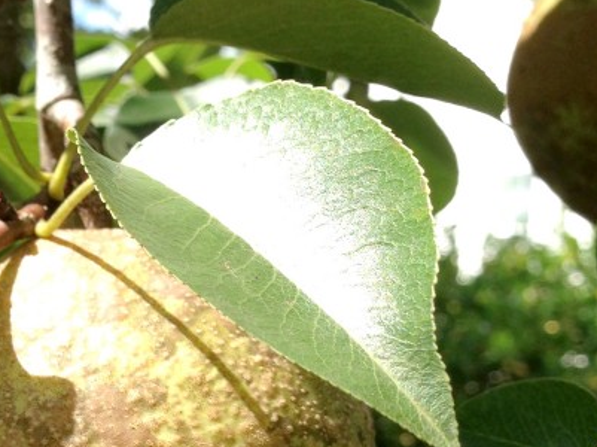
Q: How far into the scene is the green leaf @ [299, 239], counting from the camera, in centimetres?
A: 34.5 cm
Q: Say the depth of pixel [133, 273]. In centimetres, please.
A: 38.5 cm
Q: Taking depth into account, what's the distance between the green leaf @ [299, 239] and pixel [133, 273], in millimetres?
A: 48 mm
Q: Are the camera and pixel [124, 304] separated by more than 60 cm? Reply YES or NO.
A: NO
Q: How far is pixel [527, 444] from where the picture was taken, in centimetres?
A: 46.2 cm
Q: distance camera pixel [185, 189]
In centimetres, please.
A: 36.1 cm
